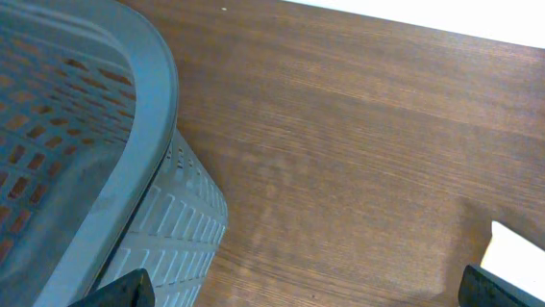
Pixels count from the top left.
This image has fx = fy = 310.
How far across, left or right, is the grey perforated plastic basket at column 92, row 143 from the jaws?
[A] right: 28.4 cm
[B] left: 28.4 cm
B
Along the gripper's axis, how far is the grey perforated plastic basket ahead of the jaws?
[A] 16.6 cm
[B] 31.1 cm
B
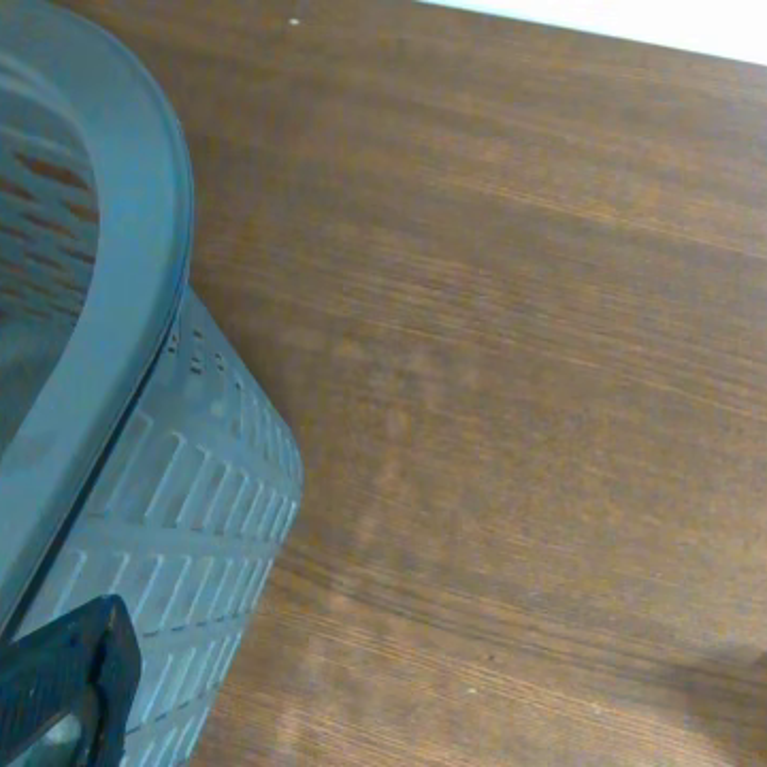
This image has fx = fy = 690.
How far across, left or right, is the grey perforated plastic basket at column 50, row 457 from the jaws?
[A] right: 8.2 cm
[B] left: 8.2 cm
B
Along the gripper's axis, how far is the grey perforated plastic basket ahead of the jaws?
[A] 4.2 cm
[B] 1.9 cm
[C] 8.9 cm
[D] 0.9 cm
A
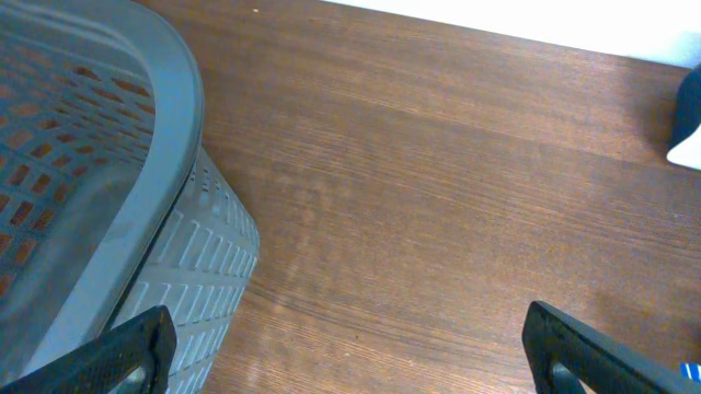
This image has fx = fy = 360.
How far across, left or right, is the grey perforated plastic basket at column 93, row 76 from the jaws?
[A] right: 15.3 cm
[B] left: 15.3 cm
B
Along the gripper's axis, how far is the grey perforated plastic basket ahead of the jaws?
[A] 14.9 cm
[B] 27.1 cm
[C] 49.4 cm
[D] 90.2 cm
A
